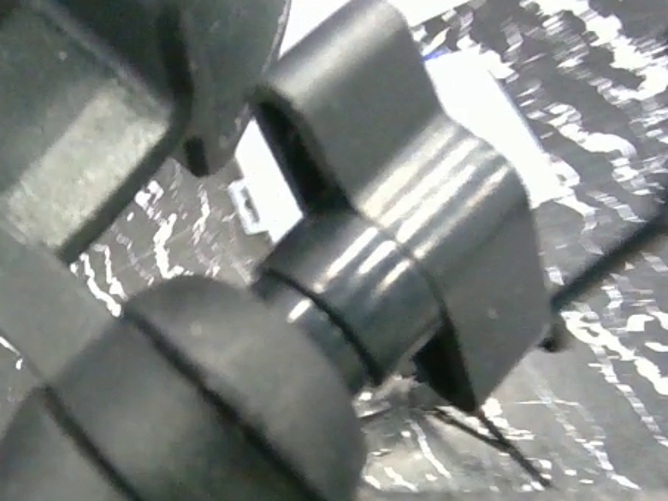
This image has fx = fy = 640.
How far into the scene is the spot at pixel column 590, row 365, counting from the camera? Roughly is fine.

about 0.48 meters

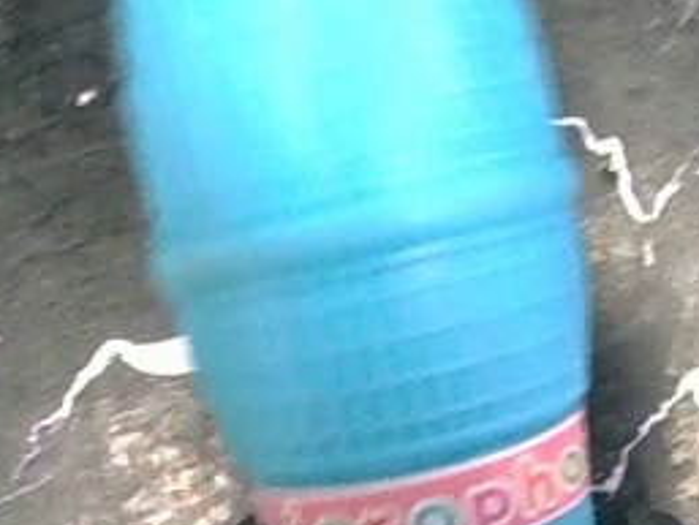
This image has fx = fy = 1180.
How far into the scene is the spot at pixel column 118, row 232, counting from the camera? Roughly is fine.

about 0.15 meters

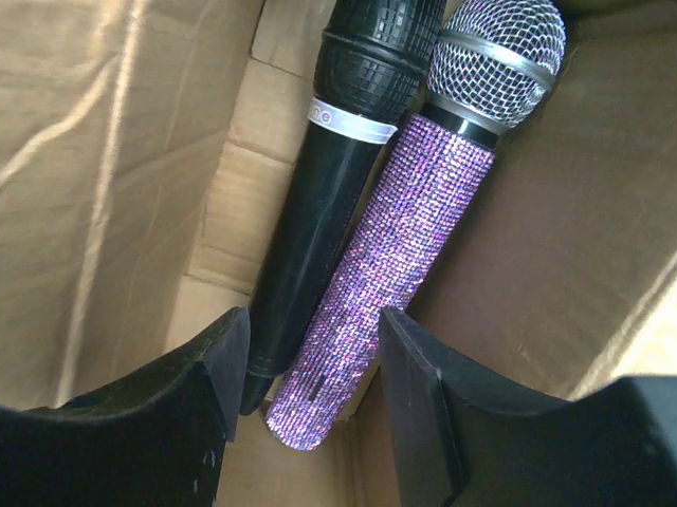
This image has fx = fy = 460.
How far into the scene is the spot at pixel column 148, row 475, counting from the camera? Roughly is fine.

about 0.06 meters

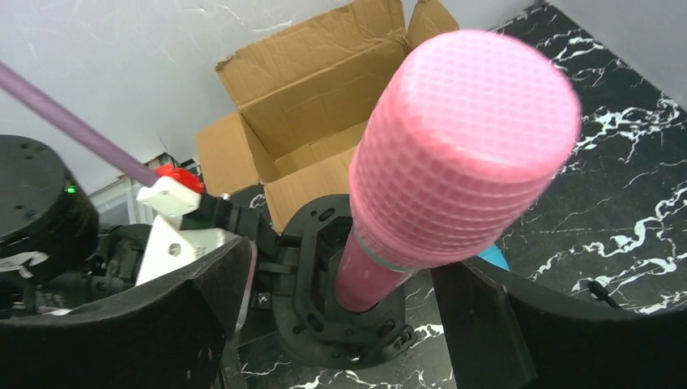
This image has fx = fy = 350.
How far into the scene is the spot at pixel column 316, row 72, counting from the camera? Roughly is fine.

about 0.46 meters

